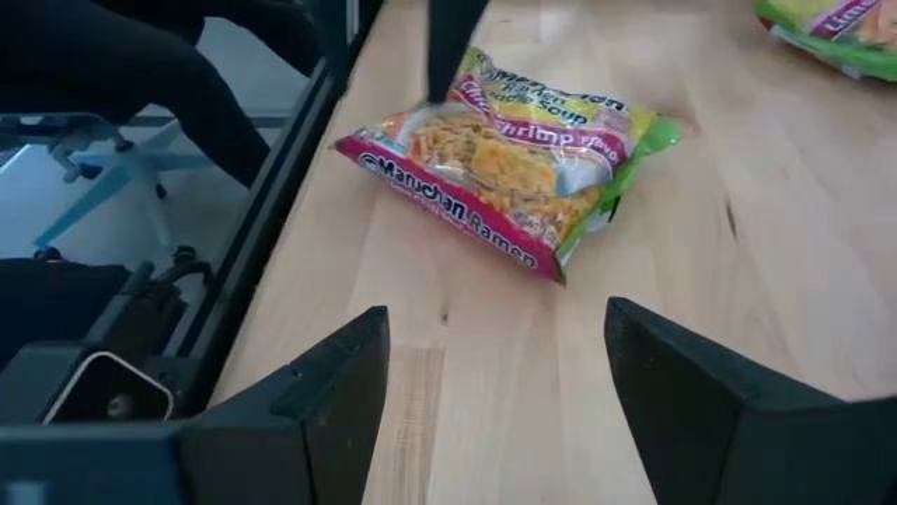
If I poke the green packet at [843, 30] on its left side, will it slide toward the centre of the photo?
no
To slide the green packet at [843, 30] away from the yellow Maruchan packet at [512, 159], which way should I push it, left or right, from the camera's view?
right
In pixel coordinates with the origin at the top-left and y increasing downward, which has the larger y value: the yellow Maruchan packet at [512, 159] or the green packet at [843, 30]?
the yellow Maruchan packet
